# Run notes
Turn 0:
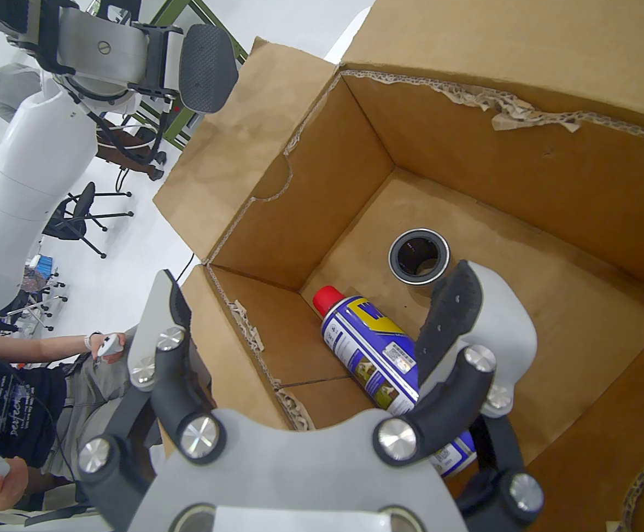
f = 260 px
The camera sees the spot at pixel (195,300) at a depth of 9 inches.
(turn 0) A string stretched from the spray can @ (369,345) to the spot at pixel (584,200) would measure 7 inches.
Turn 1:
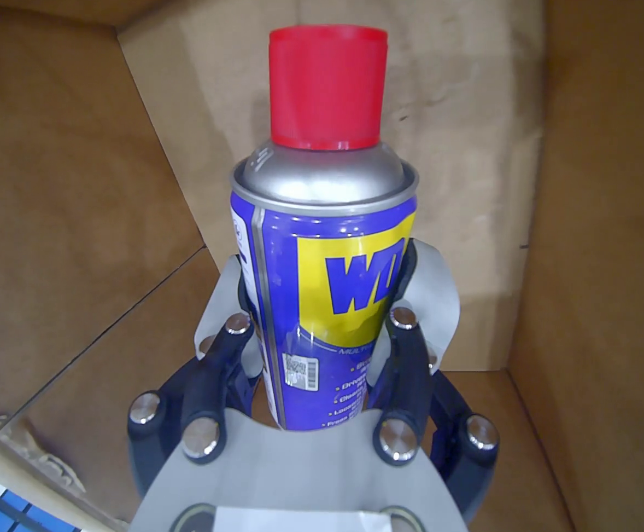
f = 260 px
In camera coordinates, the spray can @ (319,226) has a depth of 3 inches.
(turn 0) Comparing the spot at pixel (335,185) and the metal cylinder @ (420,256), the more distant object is the spot at pixel (335,185).
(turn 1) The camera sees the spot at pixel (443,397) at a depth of 3 inches.
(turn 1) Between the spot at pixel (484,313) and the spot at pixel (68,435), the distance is 10 inches.
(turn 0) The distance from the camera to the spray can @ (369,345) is 9 inches.
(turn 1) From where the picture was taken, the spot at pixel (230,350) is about 3 inches away.
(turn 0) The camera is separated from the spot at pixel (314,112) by 9 inches.
